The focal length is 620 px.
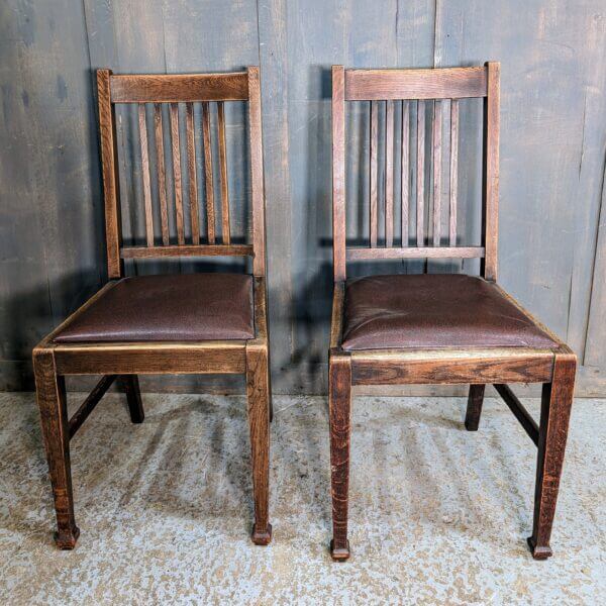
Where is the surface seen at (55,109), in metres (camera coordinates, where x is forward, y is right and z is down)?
(1.83, -0.73, -0.57)

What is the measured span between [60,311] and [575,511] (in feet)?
5.27

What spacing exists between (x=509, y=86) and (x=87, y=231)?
1.32m

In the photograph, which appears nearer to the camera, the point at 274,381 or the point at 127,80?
the point at 127,80

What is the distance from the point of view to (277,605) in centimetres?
121

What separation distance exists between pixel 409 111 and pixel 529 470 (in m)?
1.04

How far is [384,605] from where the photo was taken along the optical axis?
1203 mm

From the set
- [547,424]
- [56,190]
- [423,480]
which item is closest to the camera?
[547,424]

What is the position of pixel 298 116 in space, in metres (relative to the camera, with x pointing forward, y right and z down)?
(1.79, -0.01, -0.54)

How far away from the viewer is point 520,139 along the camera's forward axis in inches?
69.8

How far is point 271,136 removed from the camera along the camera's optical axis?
1.81 metres

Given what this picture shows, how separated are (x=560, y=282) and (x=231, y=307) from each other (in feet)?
3.54

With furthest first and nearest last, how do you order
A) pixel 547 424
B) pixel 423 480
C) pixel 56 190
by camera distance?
1. pixel 56 190
2. pixel 423 480
3. pixel 547 424

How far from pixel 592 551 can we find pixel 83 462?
1.28 metres

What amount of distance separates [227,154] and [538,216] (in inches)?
36.9

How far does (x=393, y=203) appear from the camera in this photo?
1.75m

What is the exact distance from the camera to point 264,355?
1281mm

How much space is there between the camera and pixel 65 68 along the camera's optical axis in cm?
179

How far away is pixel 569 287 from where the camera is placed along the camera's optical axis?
1.89 meters

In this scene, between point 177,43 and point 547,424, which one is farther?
point 177,43

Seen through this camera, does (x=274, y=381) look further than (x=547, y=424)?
Yes

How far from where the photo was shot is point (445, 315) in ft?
4.23

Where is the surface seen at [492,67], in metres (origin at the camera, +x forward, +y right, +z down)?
(1.58, 0.48, -0.60)
